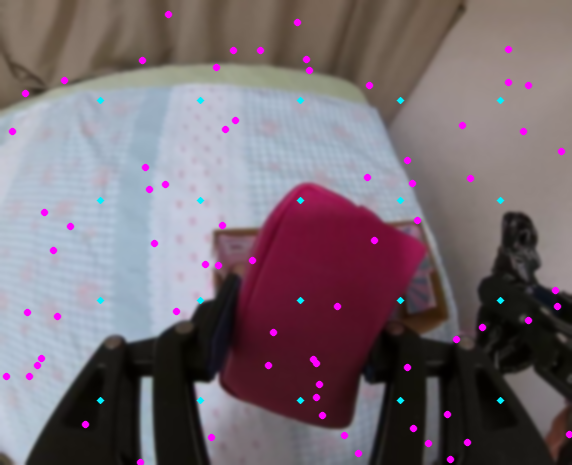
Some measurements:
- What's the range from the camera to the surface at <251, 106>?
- About 59 cm.
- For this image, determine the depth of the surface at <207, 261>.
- About 40 cm.
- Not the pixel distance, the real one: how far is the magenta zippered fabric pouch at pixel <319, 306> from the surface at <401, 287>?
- About 3 cm.
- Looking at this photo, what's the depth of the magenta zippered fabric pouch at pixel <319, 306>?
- About 10 cm.
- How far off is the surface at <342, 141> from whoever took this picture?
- About 58 cm.
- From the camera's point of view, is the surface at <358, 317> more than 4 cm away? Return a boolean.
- True
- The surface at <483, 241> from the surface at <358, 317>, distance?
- About 62 cm.
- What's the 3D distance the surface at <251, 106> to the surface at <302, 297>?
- About 61 cm.
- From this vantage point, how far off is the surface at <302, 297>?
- About 10 cm.
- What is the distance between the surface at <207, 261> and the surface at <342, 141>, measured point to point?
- About 42 cm.
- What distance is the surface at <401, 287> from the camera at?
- About 9 cm.
